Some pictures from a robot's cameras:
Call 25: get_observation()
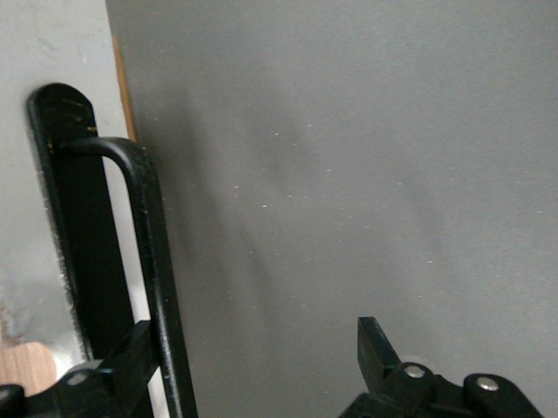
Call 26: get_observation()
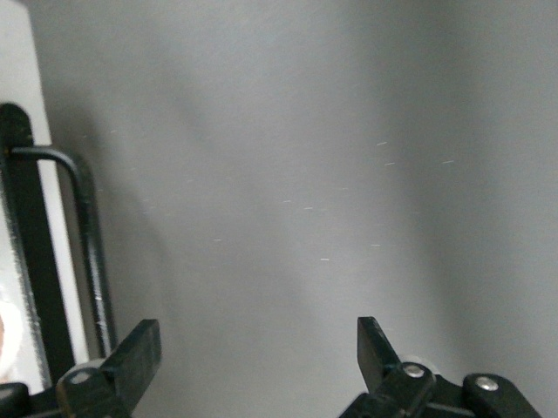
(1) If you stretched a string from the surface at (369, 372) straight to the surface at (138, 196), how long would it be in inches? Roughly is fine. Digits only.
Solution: 11
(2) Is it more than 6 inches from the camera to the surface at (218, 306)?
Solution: yes
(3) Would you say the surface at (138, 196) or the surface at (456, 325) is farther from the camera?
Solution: surface at (456, 325)
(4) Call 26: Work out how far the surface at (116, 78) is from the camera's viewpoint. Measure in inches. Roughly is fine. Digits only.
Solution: 12
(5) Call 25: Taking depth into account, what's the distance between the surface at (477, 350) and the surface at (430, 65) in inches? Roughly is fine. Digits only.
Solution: 9
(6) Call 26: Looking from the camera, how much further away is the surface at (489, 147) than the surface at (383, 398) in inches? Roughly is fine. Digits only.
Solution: 10
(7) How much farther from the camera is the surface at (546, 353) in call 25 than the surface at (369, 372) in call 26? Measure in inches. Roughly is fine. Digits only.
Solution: 5
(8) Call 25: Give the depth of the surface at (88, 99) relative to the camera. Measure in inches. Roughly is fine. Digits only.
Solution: 6
